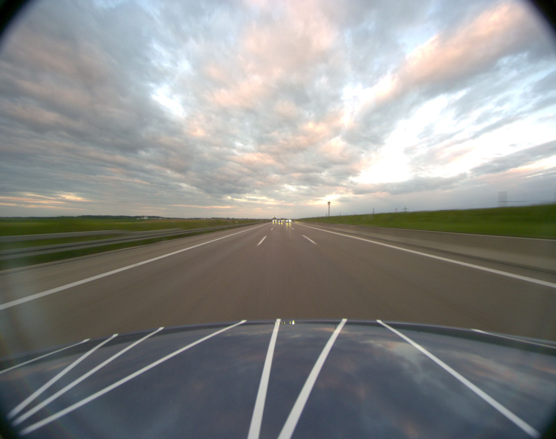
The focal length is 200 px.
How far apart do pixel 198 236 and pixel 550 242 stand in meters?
22.2

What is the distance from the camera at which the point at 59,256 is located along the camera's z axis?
8.27 meters

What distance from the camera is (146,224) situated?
1828 cm

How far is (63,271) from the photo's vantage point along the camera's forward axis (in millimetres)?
6994

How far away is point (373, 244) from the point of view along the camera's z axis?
38.7 feet

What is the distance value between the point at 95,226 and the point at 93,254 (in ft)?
17.0

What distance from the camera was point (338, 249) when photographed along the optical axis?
1033 centimetres

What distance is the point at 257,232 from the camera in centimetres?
2456

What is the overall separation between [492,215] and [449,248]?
31364 mm

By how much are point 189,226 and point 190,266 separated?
1937 cm

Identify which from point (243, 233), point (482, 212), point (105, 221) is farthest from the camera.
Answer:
point (482, 212)

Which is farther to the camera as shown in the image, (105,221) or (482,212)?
(482,212)

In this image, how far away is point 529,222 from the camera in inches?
911

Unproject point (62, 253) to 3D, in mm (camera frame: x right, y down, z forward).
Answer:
(-8586, 1258, 7742)

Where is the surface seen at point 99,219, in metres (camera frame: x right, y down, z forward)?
(-12.43, -0.17, 13.55)

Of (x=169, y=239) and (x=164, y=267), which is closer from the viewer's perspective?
(x=164, y=267)

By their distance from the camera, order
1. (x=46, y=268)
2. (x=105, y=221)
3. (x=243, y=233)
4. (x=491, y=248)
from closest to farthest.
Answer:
(x=491, y=248)
(x=46, y=268)
(x=105, y=221)
(x=243, y=233)

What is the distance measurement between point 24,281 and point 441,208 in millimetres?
53940

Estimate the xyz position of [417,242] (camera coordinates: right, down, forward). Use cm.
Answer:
(704, 107, 992)

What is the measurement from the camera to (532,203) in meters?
26.4

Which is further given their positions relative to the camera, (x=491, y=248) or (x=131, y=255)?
(x=131, y=255)

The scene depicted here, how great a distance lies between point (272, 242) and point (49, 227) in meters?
12.6

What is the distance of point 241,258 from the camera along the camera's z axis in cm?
845
